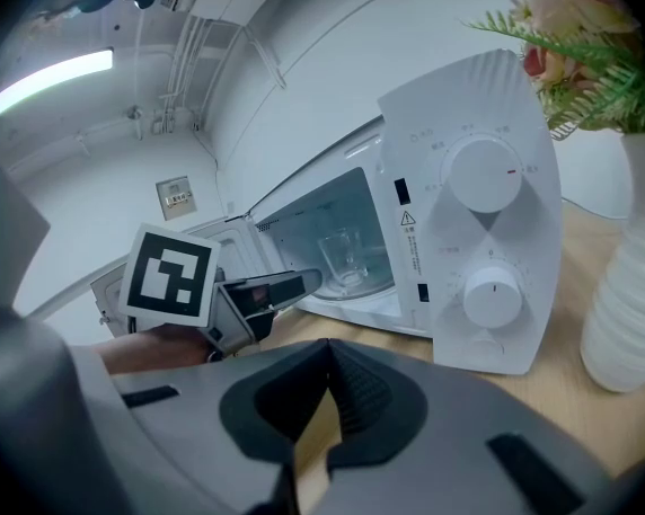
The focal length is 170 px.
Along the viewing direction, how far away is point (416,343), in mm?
198

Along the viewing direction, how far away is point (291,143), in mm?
1204

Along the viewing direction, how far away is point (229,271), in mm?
346

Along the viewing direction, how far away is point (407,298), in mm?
175

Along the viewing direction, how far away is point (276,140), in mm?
1286

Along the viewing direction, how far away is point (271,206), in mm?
286

